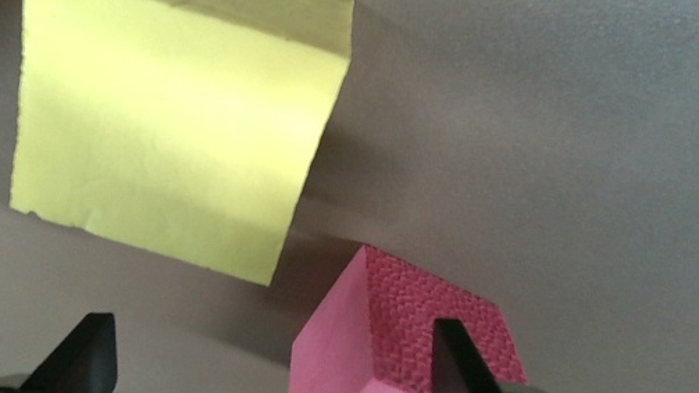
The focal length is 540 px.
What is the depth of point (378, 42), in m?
0.161
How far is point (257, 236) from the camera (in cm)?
12.2
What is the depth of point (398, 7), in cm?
15.6
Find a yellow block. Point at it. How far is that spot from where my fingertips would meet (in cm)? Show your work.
Where the fingertips would meet: pixel (274, 345), depth ≈ 16.4 cm
Yellow block: pixel (179, 107), depth ≈ 10.9 cm
Ahead = object depth - fingertip depth = 10.9 - 16.4 = -5.5 cm
Right of the fingertips ≈ -1.6 cm
Down from the fingertips ≈ -6.9 cm
Straight-line distance = √(ahead² + right² + down²) = √((-5.5)² + (-1.6)² + (-6.9)²) = 9.0 cm
